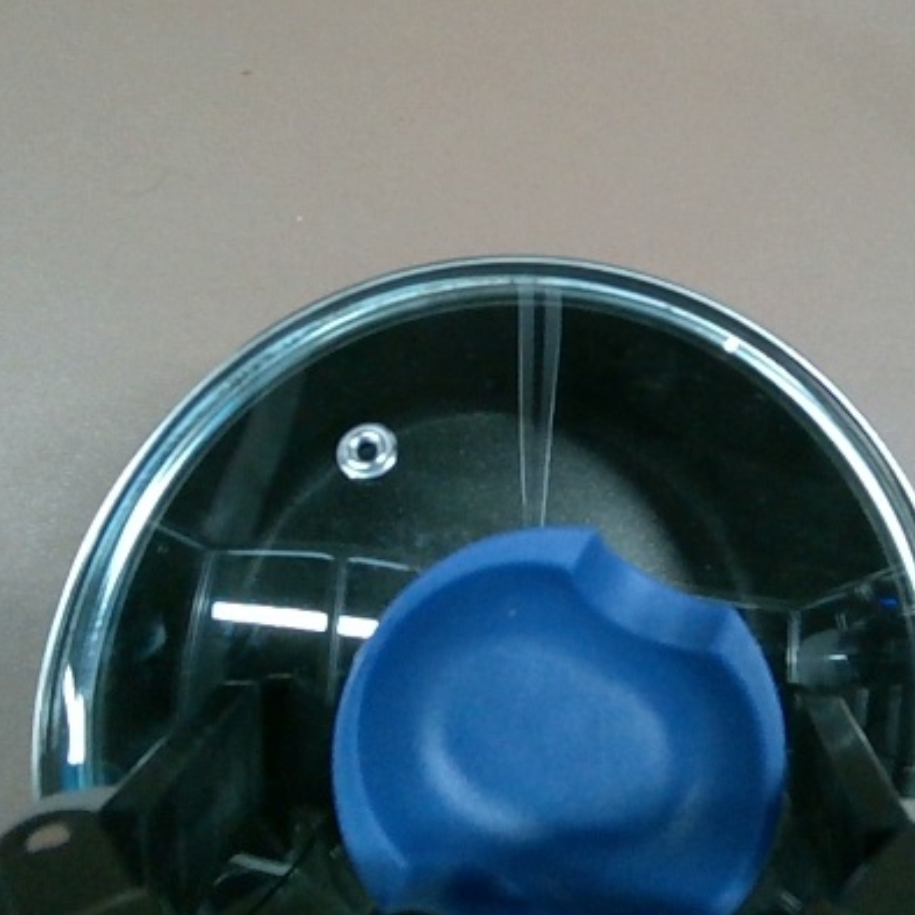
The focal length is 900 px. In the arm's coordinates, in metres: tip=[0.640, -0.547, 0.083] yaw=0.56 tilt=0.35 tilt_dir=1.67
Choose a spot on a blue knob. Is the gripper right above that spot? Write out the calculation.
Blue knob: at (563, 744)
Spot straight below the gripper: (531, 744)
Error right in the picture ≈ 0.001 m
Error up in the picture ≈ 0.005 m
Picture right, in the arm's axes = (cos(yaw), sin(yaw)) = (cos(0.56), sin(0.56)) = (0.847, 0.531)
Picture up, in the arm's axes = (-sin(yaw), cos(yaw)) = (-0.531, 0.847)
Move = error right · picture right + error up · picture up = 0.001 · (0.847, 0.531) + 0.005 · (-0.531, 0.847) = (-0.002, 0.005) m
Goal = tip + move = (0.640, -0.547) + (-0.002, 0.005) = (0.638, -0.542) m
Distance to move = √((-0.002)² + 0.005²) = 0.005 m
Lined up (within 0.02 m)? 0.005 < 0.02, so yes
